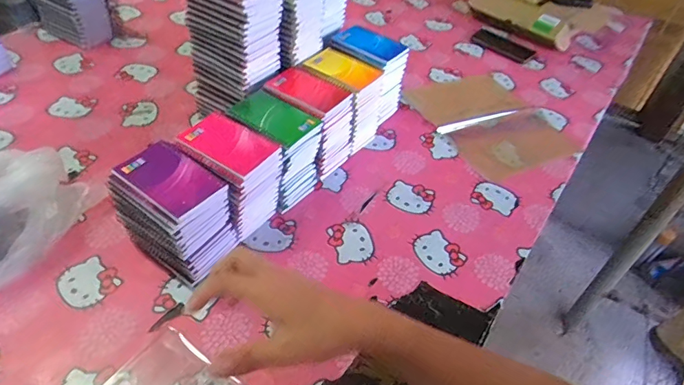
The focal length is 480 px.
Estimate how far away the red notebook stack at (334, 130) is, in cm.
84.8
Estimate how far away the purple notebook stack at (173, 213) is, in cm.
66.1
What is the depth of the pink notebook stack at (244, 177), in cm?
72.4
